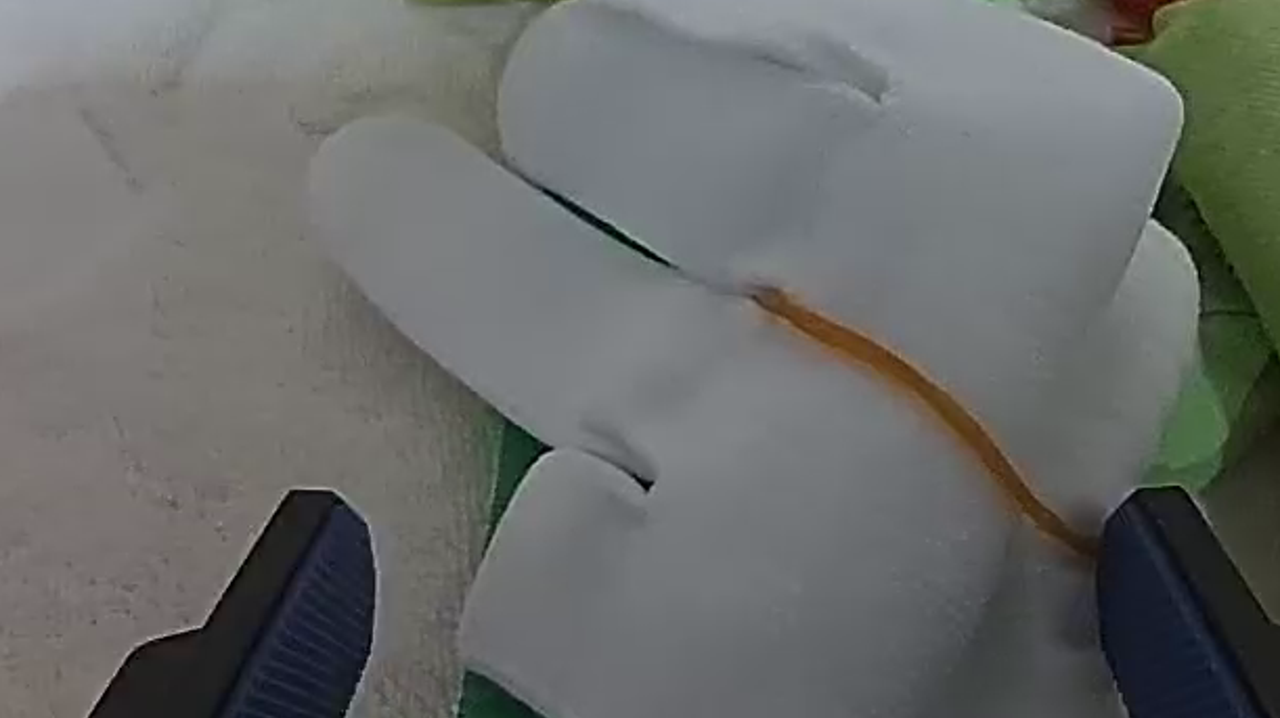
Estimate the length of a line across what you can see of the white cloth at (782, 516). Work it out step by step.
True span ~ 7.5 cm
Opposite edges: (463, 620), (1176, 388)
Span in pixels = sqrt((1176 - 463)**2 + (620 - 388)**2) = 750 px
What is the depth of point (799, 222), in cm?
12.7
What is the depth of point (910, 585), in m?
0.108
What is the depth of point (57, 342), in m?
0.147
